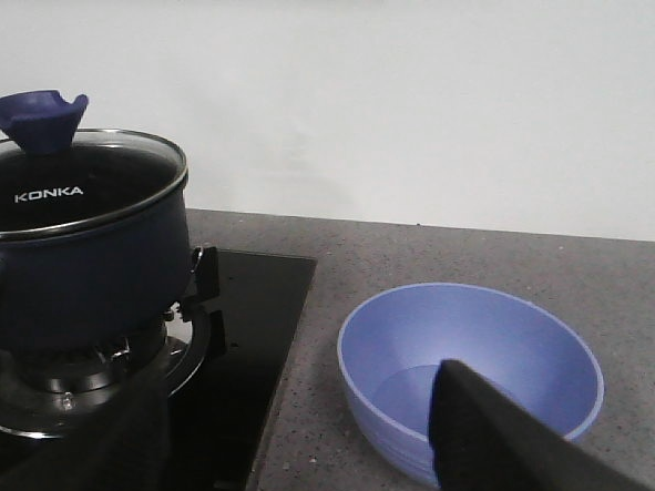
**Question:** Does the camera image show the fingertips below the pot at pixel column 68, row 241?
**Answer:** Yes.

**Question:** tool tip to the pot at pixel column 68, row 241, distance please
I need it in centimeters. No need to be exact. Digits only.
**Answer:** 22

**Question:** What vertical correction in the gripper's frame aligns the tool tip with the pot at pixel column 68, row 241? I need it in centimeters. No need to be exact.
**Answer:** down: 3

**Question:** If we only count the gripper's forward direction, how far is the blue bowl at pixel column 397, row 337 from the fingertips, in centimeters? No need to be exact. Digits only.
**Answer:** 24

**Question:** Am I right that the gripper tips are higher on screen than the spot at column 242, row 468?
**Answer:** Yes.

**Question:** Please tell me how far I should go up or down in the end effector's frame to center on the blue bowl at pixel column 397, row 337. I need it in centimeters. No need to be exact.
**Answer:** down: 12

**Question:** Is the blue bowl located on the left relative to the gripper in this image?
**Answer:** No.

